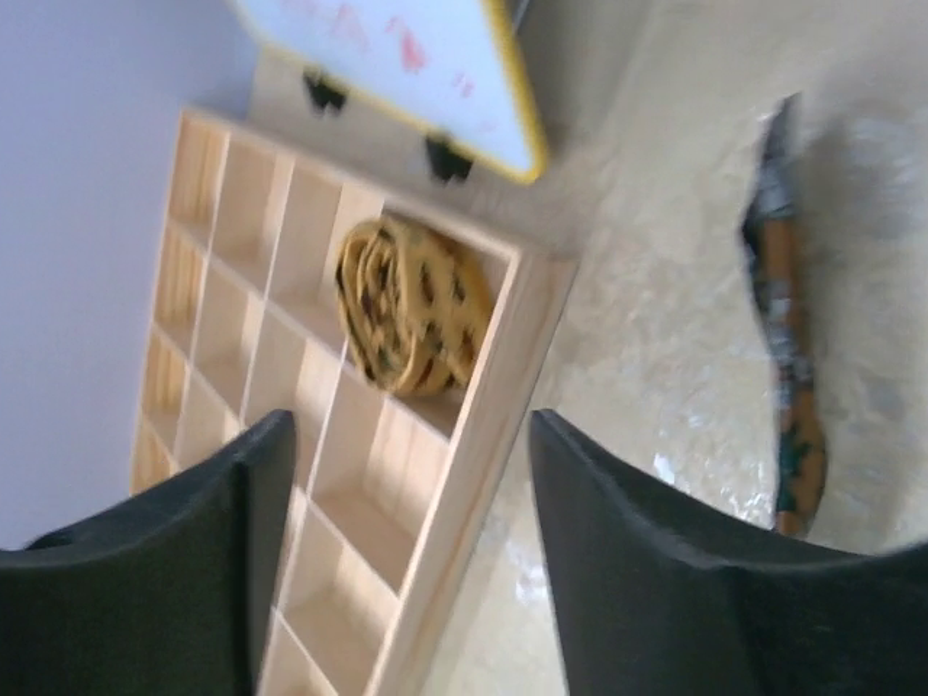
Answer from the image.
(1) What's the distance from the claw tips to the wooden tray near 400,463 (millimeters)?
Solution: 298 mm.
